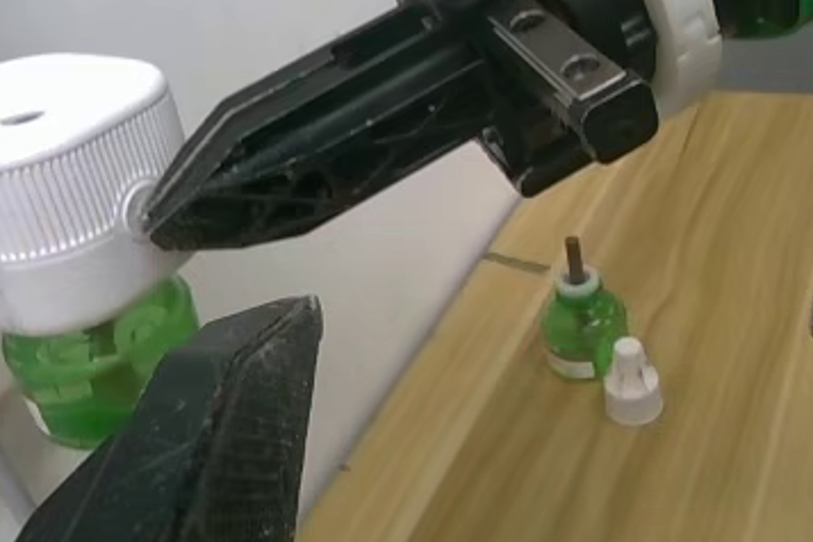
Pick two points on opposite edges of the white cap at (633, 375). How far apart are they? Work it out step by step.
Real size: about 4.2 cm
Edge pixels: (633, 338), (633, 424)
Size in pixels = 424 - 338 = 86 px
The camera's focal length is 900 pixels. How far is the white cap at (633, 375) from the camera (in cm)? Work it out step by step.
Distance from the camera = focal length * real size / size in pixels = 900 * 4.2 / 86 = 44.0 cm
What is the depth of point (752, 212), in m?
0.556
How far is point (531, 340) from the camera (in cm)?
50.4
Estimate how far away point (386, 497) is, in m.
0.433
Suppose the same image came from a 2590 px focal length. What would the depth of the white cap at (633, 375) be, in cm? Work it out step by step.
Distance from the camera = focal length * real size / size in pixels = 2590 * 4.2 / 86 = 126.5 cm
